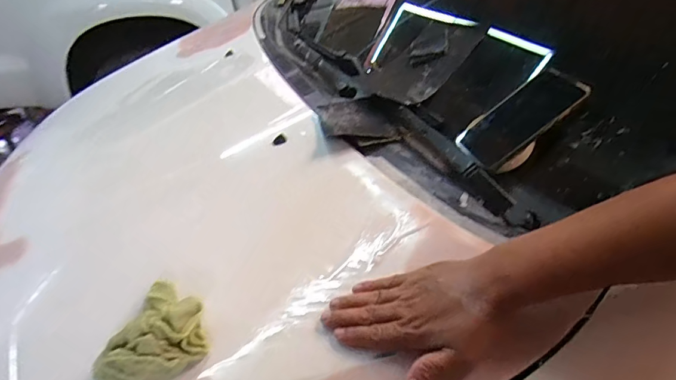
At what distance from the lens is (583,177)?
535mm

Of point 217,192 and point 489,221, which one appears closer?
point 489,221

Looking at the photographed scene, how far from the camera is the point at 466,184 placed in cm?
56.9

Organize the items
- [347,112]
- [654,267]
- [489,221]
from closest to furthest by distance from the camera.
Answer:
[654,267] → [489,221] → [347,112]

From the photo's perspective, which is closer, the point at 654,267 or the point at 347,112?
the point at 654,267

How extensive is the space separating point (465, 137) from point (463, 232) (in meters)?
0.160

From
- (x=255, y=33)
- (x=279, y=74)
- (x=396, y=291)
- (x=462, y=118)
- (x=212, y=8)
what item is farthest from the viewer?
(x=212, y=8)

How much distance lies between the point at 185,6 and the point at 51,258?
7.272ft

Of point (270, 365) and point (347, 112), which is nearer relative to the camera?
point (270, 365)

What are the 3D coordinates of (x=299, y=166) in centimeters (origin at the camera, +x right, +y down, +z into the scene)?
(-6.1, -3.6, 68.0)

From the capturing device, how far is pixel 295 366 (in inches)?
17.42

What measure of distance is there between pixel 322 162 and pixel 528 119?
0.298m

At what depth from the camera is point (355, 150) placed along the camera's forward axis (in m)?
0.660

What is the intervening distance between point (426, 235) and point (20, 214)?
72.4 centimetres

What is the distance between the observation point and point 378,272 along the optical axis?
0.489 m

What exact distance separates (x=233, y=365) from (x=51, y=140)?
84.7cm

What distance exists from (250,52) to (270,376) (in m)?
0.894

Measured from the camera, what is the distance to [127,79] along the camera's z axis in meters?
1.201

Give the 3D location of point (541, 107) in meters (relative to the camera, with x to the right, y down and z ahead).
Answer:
(0.273, -0.111, 0.578)

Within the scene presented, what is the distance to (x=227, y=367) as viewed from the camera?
18.27 inches

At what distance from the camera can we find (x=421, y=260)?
1.572 feet

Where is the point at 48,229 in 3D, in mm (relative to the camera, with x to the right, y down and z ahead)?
(-471, 65, 703)

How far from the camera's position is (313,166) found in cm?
66.9
